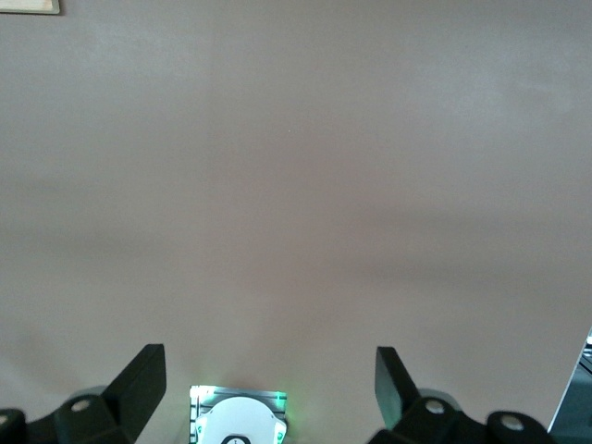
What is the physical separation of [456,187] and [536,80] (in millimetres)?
201

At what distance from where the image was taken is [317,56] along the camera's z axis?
0.547m

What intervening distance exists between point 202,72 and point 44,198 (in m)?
0.349

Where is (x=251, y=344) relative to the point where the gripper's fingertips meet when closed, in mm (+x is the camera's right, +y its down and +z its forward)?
(-82, 179, 539)

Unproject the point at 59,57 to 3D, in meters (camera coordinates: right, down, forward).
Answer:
(-0.366, -0.254, 0.543)

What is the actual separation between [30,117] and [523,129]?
79.9 centimetres

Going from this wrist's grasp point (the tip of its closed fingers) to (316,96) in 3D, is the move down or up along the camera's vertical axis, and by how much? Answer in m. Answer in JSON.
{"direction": "up", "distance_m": 0.260}

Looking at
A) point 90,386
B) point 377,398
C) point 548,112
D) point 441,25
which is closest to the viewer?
point 377,398

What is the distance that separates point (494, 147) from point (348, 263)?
1.029 feet

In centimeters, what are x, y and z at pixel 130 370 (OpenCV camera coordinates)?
(-5.9, 5.2, 12.5)

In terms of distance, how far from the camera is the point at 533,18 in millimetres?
533

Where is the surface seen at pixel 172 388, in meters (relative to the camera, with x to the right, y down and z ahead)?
(-0.260, 0.343, 0.735)

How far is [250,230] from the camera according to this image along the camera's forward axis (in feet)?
2.071

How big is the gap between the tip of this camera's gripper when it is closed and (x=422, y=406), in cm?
7.6

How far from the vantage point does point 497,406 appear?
0.757 m

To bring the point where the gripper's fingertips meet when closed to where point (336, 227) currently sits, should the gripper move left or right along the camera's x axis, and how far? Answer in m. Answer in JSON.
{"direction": "right", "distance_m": 0.077}

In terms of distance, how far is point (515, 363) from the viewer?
72.3cm

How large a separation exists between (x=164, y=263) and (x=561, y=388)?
2.776 ft

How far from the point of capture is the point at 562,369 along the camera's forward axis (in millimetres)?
729

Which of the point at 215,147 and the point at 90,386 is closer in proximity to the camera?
the point at 215,147

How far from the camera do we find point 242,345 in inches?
27.70

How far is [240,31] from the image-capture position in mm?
535

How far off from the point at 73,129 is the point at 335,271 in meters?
0.502

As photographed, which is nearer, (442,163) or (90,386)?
(442,163)

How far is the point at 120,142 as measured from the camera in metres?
0.583

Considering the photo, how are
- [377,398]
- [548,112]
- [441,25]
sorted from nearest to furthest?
[377,398]
[441,25]
[548,112]

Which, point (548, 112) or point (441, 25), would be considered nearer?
point (441, 25)
